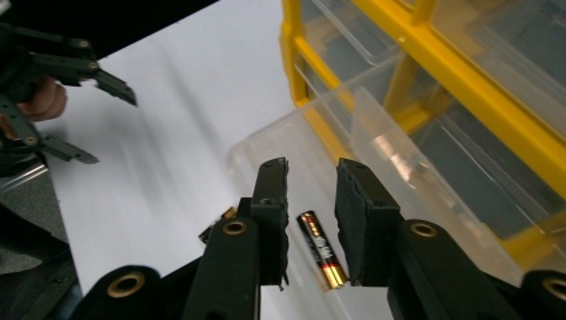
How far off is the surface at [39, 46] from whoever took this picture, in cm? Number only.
25.6
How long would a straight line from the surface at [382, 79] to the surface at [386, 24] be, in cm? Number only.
2.8
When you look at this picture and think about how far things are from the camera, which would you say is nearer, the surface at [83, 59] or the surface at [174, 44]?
surface at [83, 59]
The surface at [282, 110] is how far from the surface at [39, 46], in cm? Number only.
25.4
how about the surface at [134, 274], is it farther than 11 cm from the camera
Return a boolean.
False
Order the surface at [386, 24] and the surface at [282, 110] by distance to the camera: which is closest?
surface at [386, 24]
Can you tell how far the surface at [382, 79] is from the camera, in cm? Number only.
16.0
